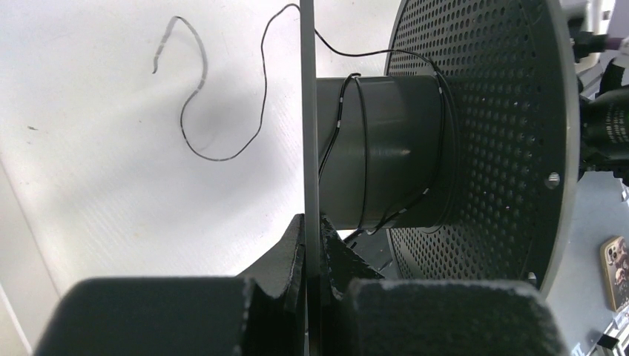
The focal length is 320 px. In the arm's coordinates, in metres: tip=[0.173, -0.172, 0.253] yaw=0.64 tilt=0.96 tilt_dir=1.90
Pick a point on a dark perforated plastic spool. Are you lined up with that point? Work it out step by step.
Dark perforated plastic spool: pixel (488, 40)
Going straight down, the gripper lands at: (235, 201)
Offset right in the picture ≈ 0.041 m
Offset up in the picture ≈ 0.067 m
Picture right, in the arm's axes = (cos(yaw), sin(yaw)) = (cos(0.64), sin(0.64)) = (0.802, 0.597)
Picture up, in the arm's axes = (-sin(yaw), cos(yaw)) = (-0.597, 0.802)
Move = offset right × picture right + offset up × picture up = 0.041 × (0.802, 0.597) + 0.067 × (-0.597, 0.802) = (-0.007, 0.078) m
New position = tip + move = (0.173, -0.172) + (-0.007, 0.078) = (0.166, -0.094) m
Distance to move = √((-0.007)² + 0.078²) = 0.078 m
Lined up (within 0.02 m)? 0.078 ≥ 0.02, so no
